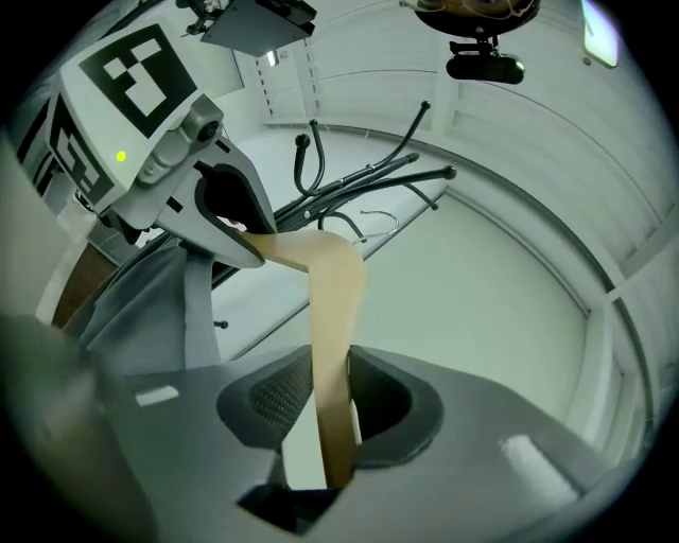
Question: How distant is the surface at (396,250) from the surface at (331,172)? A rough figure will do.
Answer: 32 inches

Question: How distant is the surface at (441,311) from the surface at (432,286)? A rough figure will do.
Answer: 5 inches

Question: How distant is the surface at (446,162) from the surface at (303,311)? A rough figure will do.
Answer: 59 inches

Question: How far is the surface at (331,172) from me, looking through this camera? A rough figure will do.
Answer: Its depth is about 45 inches.

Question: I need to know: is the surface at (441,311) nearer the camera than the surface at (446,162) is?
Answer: yep

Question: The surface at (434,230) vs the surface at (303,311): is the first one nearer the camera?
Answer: nope

